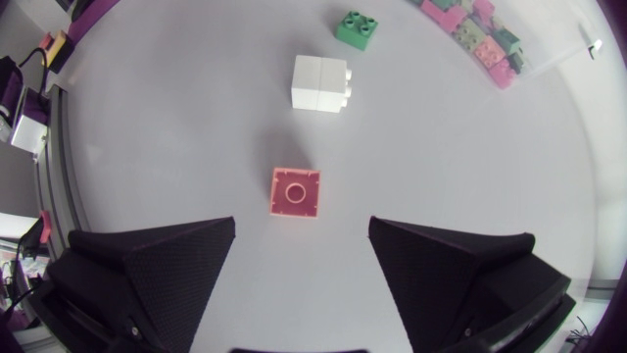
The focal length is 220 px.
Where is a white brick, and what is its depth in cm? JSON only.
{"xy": [320, 83], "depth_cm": 15.0}
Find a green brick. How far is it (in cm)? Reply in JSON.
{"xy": [357, 27], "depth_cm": 17.7}
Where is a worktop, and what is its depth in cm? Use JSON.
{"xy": [490, 176], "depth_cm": 16.9}
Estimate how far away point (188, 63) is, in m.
0.191
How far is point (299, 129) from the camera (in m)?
0.176
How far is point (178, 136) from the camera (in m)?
0.175
